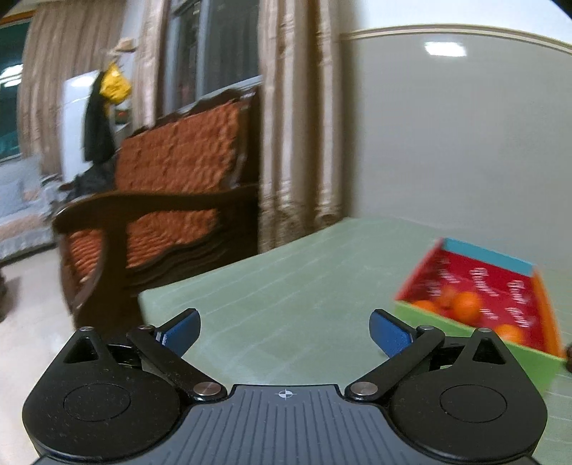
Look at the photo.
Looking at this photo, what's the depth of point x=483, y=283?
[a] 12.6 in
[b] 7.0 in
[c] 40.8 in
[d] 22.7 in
[a]
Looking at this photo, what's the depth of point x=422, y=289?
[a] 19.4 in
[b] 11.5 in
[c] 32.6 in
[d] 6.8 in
[b]
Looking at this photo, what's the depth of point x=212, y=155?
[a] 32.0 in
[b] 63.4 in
[a]
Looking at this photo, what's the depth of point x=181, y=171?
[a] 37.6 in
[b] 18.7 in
[a]
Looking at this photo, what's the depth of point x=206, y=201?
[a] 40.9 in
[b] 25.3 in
[b]
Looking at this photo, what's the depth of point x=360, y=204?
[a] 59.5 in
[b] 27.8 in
[b]
